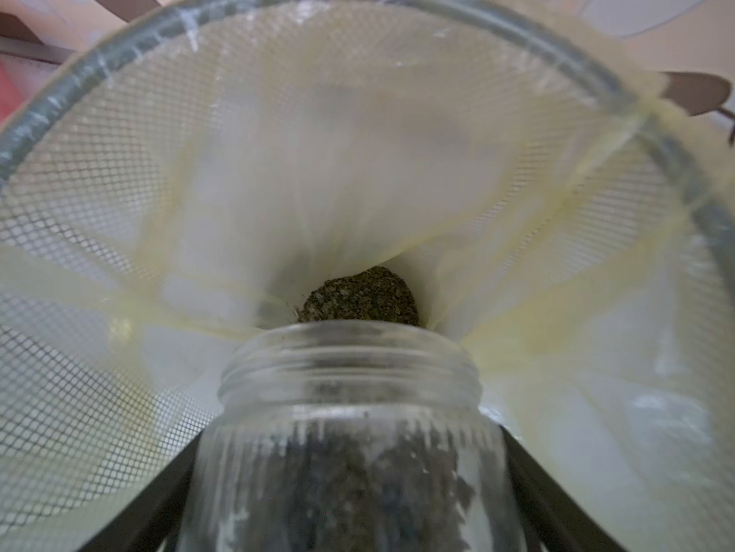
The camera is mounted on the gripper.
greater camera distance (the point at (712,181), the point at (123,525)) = point at (712,181)
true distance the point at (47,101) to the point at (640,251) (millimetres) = 211
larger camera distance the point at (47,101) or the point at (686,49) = point at (686,49)
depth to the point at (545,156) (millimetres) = 132
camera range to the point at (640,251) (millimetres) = 116
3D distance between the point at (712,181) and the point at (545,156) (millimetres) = 49
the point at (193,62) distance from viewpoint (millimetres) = 114
